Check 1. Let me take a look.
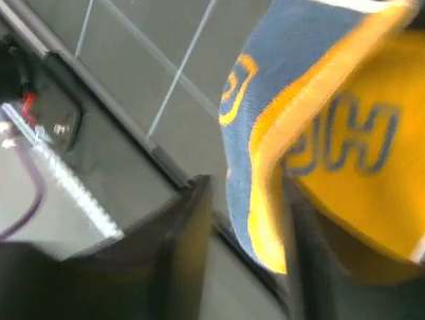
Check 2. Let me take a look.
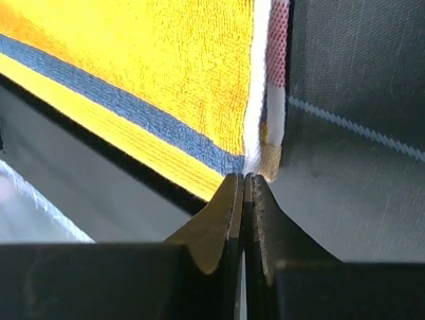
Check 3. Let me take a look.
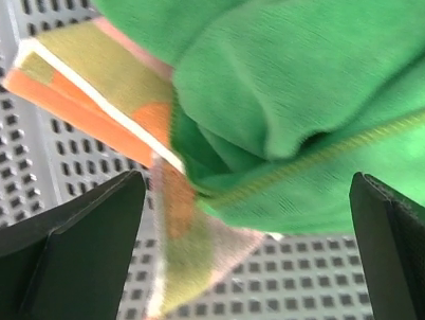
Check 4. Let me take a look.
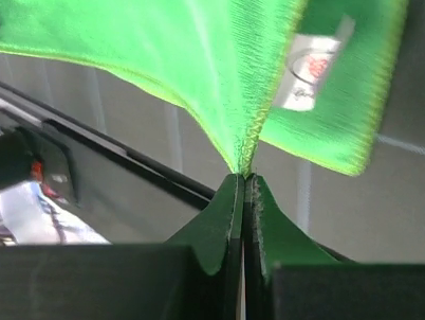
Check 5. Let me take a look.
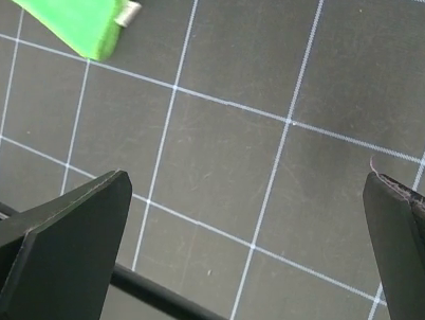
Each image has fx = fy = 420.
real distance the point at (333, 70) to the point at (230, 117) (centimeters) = 9
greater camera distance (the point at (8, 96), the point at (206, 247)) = point at (8, 96)
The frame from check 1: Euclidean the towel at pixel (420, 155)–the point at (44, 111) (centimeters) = 36
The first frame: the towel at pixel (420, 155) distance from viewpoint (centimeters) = 20
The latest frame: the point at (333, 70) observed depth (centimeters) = 30
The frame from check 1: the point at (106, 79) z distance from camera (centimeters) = 37
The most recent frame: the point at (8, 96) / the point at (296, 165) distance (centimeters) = 33
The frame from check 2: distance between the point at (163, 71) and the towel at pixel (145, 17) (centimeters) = 2
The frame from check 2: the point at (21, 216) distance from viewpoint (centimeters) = 52
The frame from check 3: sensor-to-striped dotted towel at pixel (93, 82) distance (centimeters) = 24
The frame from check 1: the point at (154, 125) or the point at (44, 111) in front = point at (154, 125)
